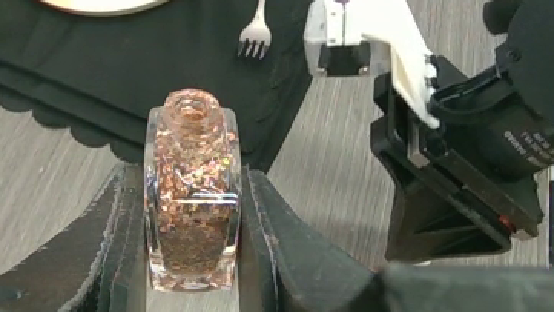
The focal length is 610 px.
Find the true width of the glitter polish bottle. I need it in centimeters. about 1.8cm
How far does the glitter polish bottle extend at its longest? I need it in centimeters. about 4.4cm
Estimate depth: the fork. I need it in centimeters. about 51.9cm
